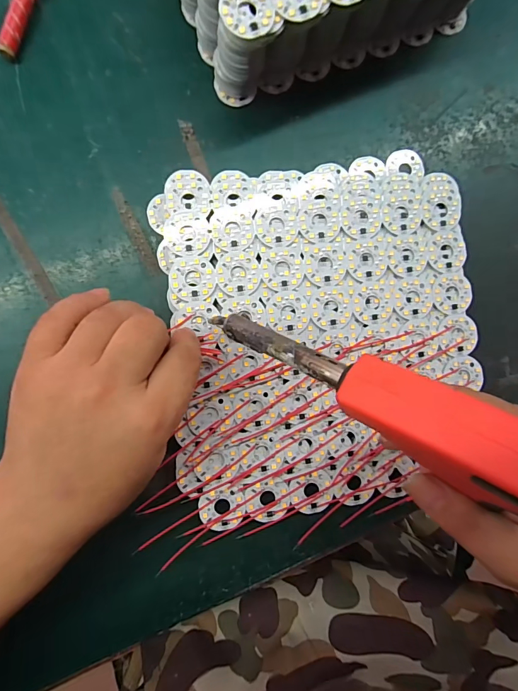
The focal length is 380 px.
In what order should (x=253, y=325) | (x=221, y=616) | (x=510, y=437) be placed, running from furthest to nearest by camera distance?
(x=221, y=616) → (x=253, y=325) → (x=510, y=437)

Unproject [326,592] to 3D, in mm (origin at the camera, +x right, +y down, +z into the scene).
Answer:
(47, 174, 269)

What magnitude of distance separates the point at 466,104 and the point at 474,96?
1.0 cm

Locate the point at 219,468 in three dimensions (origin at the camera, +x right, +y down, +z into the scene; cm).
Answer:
(-2.6, 8.2, 25.5)

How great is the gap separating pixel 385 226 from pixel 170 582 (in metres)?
0.30

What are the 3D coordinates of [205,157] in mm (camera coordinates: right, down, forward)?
(-39, -137, 279)

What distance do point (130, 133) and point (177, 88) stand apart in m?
0.05

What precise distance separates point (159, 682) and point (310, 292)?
0.25 metres

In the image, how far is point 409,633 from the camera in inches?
9.97

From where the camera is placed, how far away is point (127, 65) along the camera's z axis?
27.6 centimetres

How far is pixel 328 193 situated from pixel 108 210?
0.16 meters

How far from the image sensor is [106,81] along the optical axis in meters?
0.27

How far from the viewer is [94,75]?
0.27 meters

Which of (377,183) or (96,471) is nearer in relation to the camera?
(96,471)

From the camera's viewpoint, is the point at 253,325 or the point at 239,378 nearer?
the point at 253,325

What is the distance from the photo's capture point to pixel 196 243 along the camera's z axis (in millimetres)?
257

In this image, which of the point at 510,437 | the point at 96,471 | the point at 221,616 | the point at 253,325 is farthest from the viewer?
the point at 221,616

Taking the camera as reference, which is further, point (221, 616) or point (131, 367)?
point (221, 616)

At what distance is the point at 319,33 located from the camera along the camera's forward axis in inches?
10.19

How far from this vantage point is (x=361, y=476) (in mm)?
268

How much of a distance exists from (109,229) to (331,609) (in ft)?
1.01

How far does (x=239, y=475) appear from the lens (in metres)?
0.26

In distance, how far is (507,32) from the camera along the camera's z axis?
1.032 ft
